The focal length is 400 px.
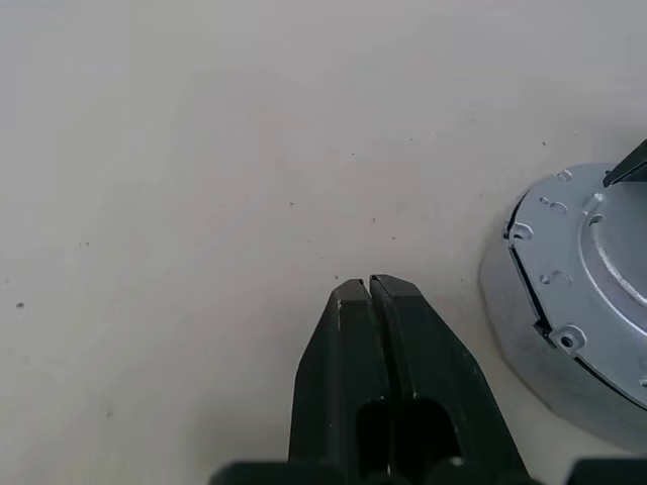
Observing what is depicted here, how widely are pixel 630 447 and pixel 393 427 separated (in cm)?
9.0

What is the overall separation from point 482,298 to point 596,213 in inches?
1.74

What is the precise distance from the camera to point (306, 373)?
7.1 cm

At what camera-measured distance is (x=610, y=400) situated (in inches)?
3.97

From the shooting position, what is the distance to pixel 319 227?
0.146 meters

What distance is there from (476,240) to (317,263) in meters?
0.061

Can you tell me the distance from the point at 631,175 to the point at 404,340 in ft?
0.385

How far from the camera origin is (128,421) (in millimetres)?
106

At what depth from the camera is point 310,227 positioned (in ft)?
0.480

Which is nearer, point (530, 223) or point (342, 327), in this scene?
point (342, 327)

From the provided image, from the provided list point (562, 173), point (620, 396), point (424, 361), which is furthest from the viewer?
point (562, 173)

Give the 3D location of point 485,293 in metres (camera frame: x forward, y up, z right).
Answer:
(0.135, -0.016, 0.055)

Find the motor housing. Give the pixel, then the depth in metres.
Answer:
(567, 303), 0.109 metres

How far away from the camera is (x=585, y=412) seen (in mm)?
110

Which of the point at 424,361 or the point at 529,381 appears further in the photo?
the point at 529,381

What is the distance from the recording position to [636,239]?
0.118 metres

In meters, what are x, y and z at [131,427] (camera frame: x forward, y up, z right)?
(0.105, -0.049, -0.051)

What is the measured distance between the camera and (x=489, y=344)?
0.127 meters
